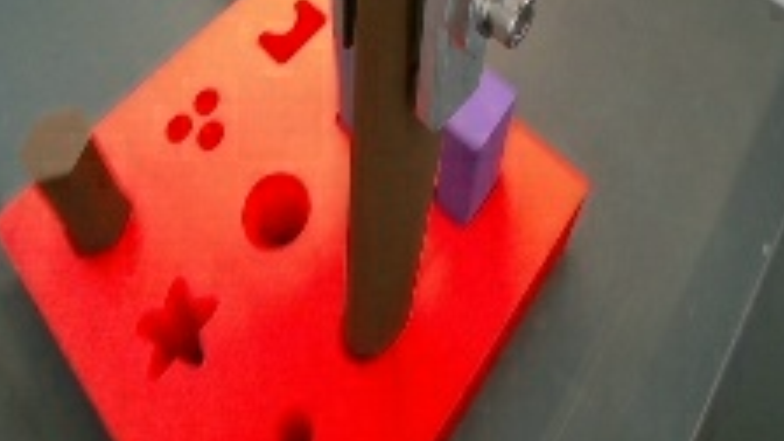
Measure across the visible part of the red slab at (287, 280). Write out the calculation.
Real size ≈ 22.9 cm
Edge pixels: (116, 109), (443, 436)
Size in pixels = sqrt((443 - 116)^2 + (436 - 109)^2) = 462 px
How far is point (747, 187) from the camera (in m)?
0.347
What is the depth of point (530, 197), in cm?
29.1
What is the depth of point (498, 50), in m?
0.407
